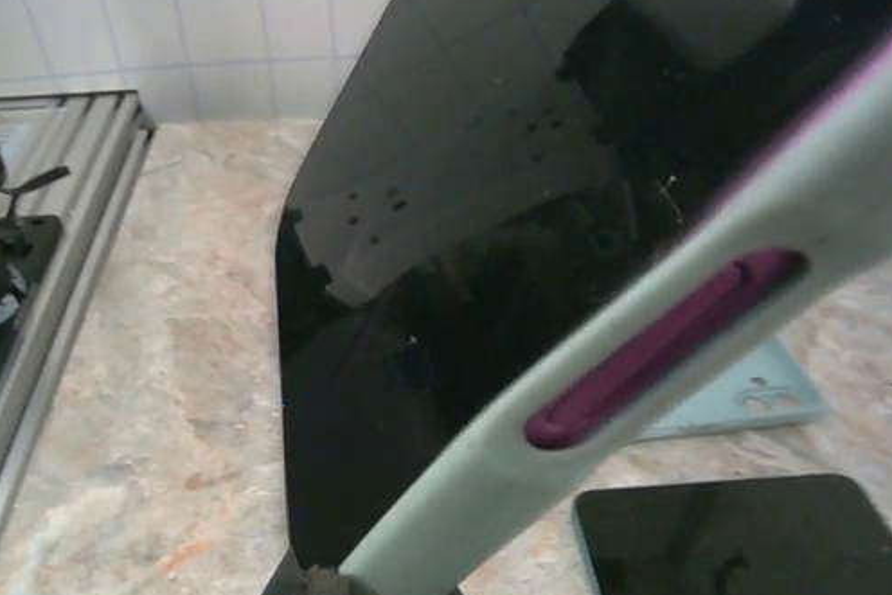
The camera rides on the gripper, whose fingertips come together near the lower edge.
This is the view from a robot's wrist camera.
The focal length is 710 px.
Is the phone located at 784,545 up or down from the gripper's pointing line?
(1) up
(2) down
2
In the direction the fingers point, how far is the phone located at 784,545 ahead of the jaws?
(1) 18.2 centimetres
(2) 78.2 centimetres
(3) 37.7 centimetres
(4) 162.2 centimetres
1
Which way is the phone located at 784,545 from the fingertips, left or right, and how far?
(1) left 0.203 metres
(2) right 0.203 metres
2
